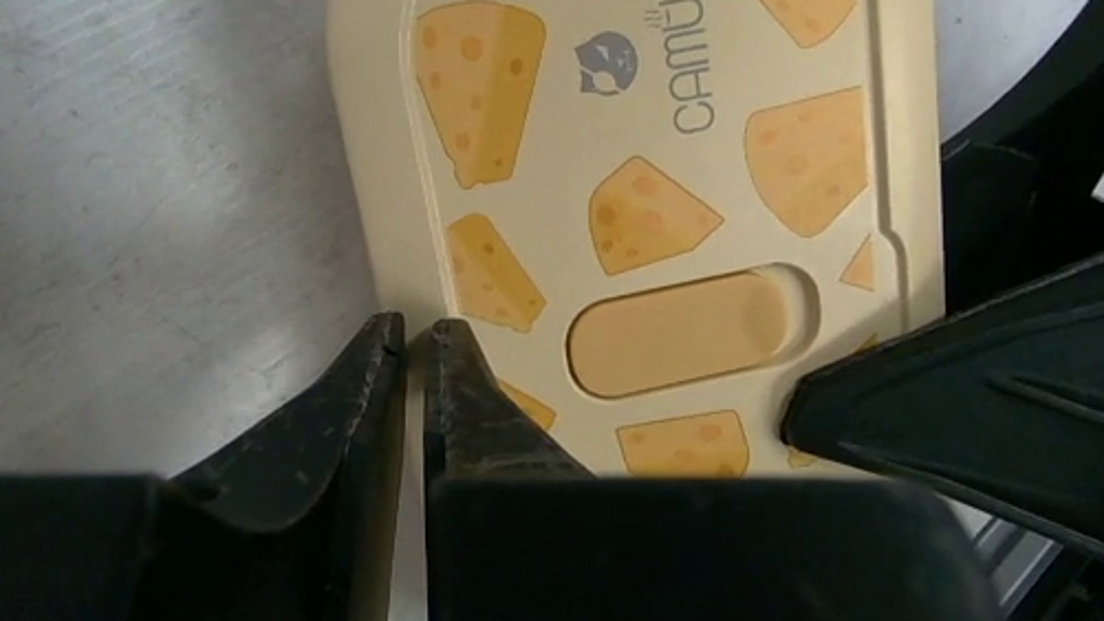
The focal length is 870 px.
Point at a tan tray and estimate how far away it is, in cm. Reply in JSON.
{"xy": [633, 36], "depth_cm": 14.3}
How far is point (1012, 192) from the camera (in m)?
0.20
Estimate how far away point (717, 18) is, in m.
0.14
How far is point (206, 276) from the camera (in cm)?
17.3
